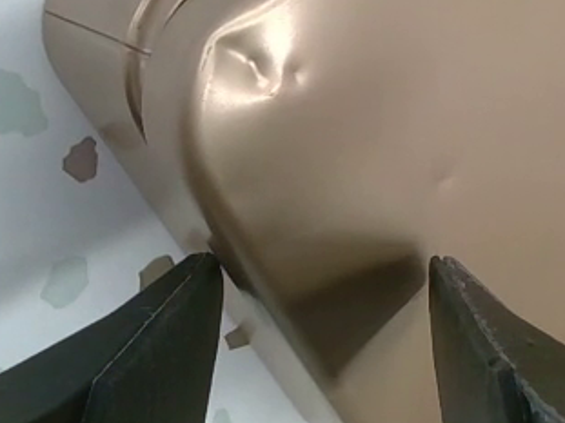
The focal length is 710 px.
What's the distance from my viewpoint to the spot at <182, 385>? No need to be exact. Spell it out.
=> twelve centimetres
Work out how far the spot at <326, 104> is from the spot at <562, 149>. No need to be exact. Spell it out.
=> seven centimetres
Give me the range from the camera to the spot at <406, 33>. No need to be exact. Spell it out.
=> thirteen centimetres
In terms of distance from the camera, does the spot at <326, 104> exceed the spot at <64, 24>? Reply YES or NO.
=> NO
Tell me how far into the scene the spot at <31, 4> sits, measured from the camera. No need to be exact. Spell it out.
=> sixteen centimetres
